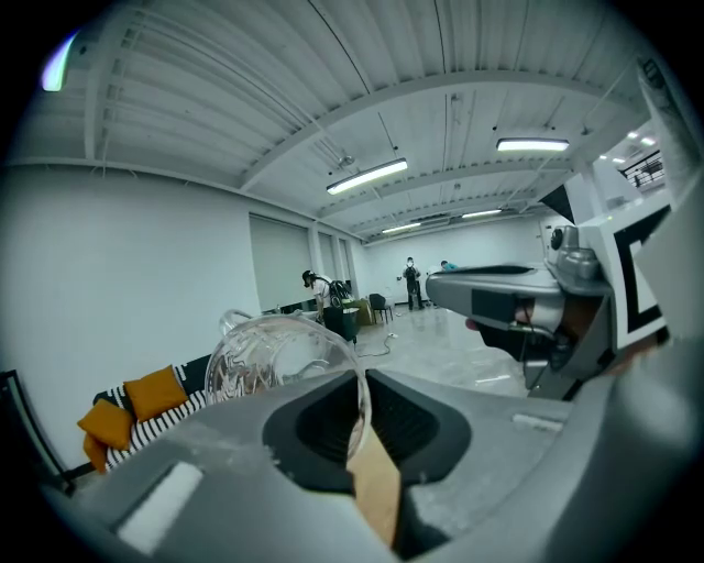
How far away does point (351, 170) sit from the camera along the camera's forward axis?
6.530ft

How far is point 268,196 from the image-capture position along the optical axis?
2.231 metres

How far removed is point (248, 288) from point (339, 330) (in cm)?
138.0

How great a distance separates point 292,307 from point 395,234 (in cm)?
340.7

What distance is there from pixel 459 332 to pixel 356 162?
2784 millimetres

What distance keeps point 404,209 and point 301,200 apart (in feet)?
8.001

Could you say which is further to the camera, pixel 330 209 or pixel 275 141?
pixel 330 209

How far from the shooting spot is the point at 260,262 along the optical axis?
2.384 meters

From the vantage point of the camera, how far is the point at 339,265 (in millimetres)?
4260

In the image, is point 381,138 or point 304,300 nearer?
point 381,138

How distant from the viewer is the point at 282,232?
2867mm

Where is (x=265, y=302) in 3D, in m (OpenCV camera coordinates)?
(-1.420, 0.275, 2.397)

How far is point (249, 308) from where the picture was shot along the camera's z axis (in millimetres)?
1984

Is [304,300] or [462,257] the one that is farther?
[462,257]

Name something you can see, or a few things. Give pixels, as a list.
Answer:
- mug [281,354]

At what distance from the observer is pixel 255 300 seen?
82.46 inches

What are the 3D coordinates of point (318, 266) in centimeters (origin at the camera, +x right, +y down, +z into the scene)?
(-82.1, -40.4, 350.2)

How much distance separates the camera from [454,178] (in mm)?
2279
